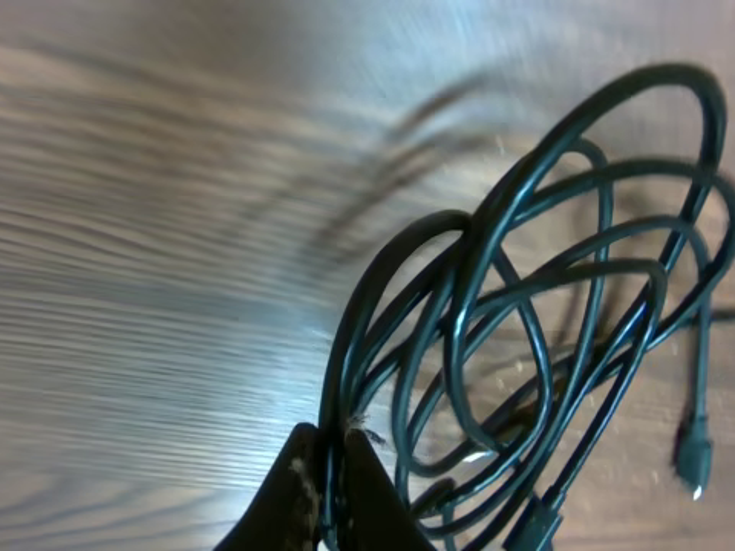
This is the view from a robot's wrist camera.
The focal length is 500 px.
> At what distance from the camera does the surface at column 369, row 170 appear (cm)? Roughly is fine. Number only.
16
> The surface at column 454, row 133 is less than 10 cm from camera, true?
Nope.
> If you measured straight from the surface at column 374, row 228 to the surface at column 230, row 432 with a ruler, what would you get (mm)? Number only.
100
